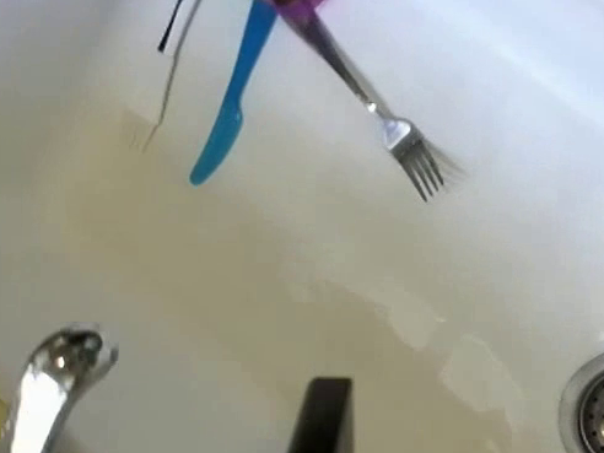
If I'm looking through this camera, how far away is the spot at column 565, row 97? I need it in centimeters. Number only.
65
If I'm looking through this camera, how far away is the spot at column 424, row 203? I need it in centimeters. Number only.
71
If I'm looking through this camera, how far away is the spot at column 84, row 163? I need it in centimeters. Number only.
84
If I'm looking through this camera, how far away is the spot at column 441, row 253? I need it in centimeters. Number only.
70
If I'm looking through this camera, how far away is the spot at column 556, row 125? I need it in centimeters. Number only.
65
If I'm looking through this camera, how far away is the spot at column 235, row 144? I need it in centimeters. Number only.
78
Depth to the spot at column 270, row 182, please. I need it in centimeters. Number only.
77
